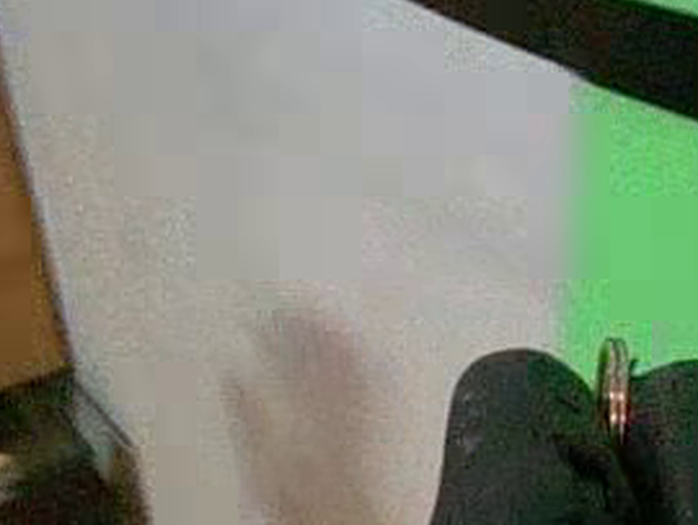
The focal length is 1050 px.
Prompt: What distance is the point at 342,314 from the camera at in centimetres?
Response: Approximately 31.5 centimetres.

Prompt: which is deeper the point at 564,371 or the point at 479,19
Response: The point at 479,19.

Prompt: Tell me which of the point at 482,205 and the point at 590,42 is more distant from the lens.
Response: The point at 482,205.

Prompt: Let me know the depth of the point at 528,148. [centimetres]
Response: Approximately 21.5 centimetres.

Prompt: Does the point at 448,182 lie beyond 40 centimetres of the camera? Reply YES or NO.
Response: NO.

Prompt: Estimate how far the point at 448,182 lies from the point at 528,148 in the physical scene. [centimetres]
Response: Approximately 3.2 centimetres.

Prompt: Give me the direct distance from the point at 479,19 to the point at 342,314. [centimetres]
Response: Approximately 12.1 centimetres.

